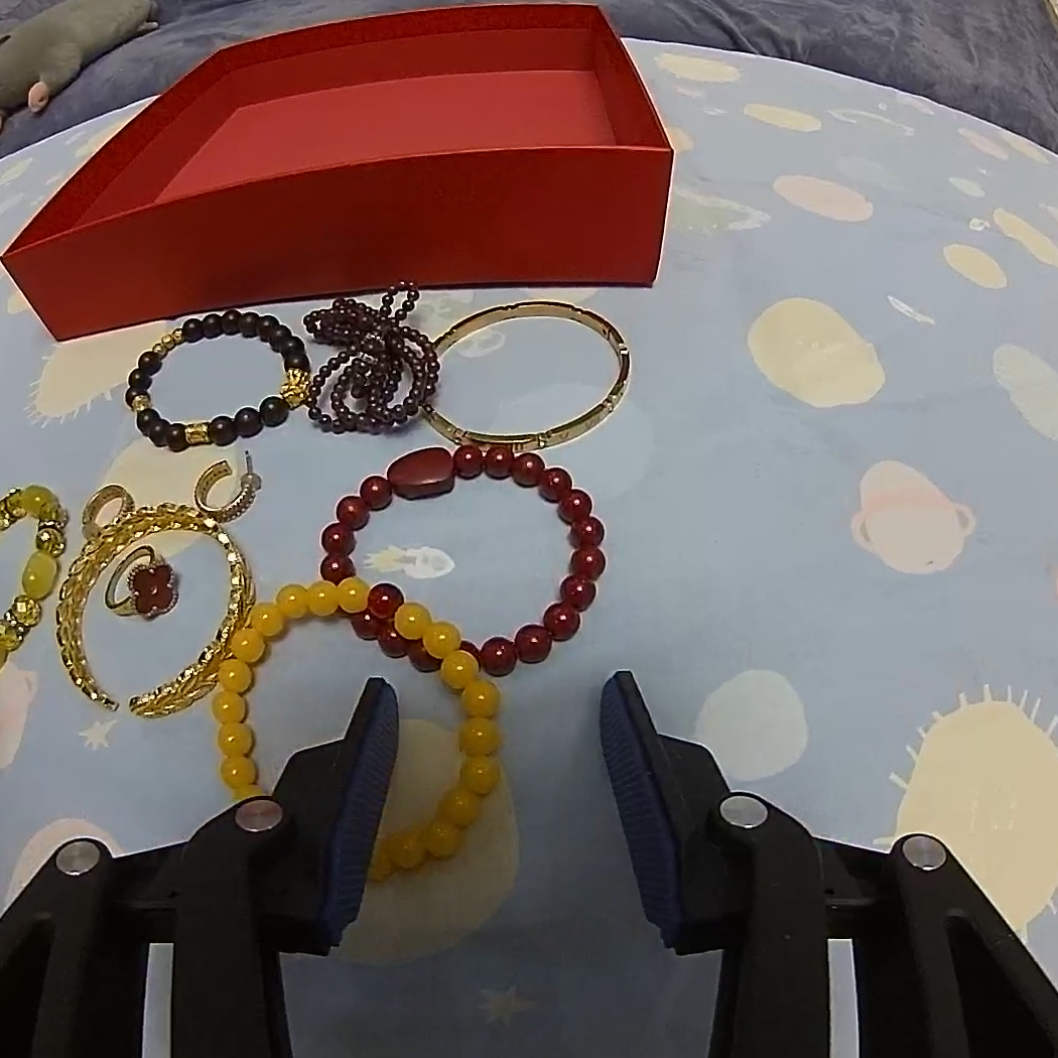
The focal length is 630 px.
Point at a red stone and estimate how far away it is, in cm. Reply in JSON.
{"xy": [425, 472], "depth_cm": 15.2}
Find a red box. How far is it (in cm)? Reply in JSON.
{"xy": [436, 131], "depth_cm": 26.0}
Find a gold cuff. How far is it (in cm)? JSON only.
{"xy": [476, 321], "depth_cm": 18.5}
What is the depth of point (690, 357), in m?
0.173
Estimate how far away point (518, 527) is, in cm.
14.9
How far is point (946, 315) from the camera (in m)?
0.183
